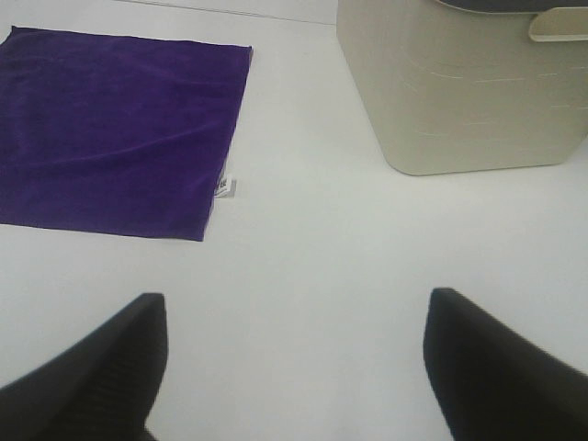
### what is distance between the spot at pixel column 327, row 215 and the towel at column 116, row 130
25.9 cm

### The spot at pixel column 419, row 258 vs the towel at column 116, row 130: is the first one nearer the camera? Write 1 for yes and 0 for no.
1

### I want the one farther from the camera, the spot at pixel column 134, row 203 or the spot at pixel column 581, row 352.
The spot at pixel column 134, row 203

